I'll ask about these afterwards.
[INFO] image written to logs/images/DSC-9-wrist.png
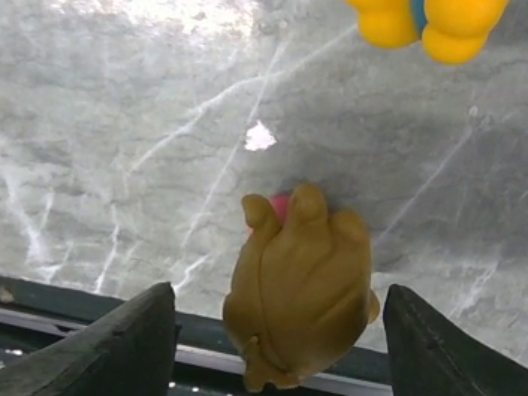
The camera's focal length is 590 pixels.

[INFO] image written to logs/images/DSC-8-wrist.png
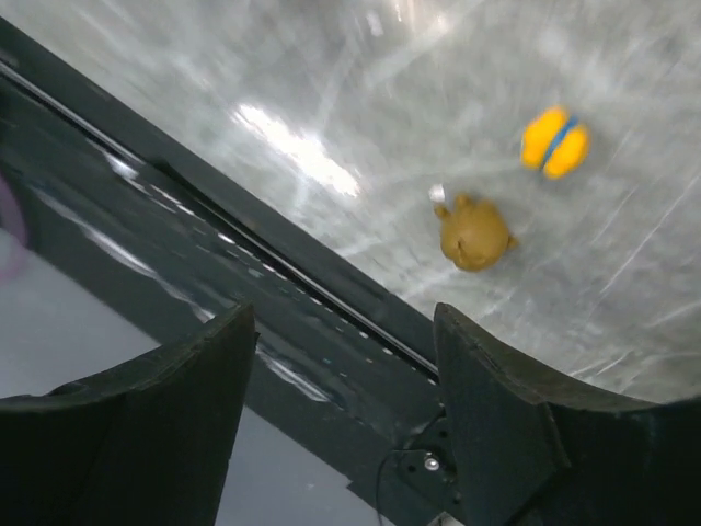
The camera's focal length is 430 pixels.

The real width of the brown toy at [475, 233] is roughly 3.7 cm.
